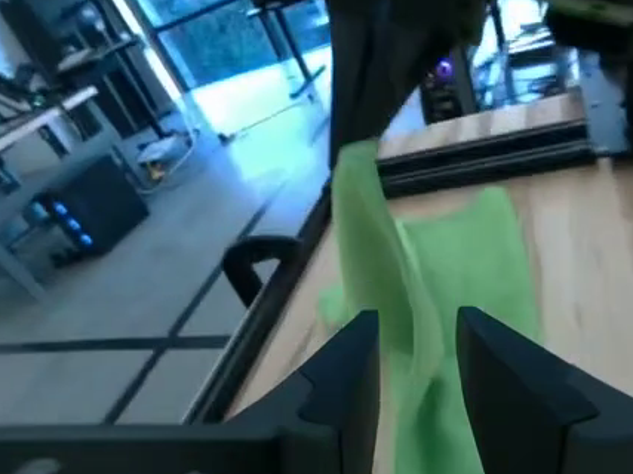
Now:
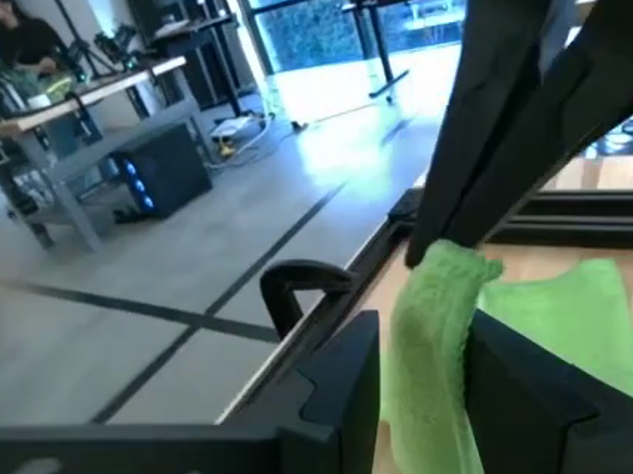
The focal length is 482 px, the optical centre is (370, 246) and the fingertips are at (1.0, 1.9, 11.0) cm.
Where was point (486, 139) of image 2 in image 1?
[353, 89]
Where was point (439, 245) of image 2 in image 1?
[347, 149]
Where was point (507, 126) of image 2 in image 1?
[364, 81]
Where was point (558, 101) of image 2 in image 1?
[383, 62]
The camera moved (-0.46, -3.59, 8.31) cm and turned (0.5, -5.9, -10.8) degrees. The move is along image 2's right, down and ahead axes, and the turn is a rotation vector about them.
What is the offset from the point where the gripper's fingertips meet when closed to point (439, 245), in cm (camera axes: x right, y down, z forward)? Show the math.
Match in image 1: (347, 149)
Lens distortion: small
Without the rotation = (347, 149) rotated by (-0.5, 5.9, 10.8) degrees = (415, 155)
Parallax in y = 155 - 245 = -90 px
Pixels from centre = 155 - 246 = -91 px
Depth = (focal length * move down - pixels from centre * move ahead) / parallax = (482 * (-3.59) - (-91) * 8.31) / (-90) = (-1730.38 - (-756.21)) / (-90) = -974.17 / (-90) = 10.8 cm
Right of the camera = (x - centre x) * depth / focal length = (439 - 370) * 10.8 / 482 = 1.5 cm
Down from the camera = (y - centre y) * depth / focal length = (245 - 246) * 10.8 / 482 = 0.0 cm
Offset = (right, down, depth) - fingertips = (1.5, 0.0, 10.8) - (1.0, 1.9, 11.0) = (0.5, -1.9, -0.2) cm
Would closing now pinch that exact spot? no
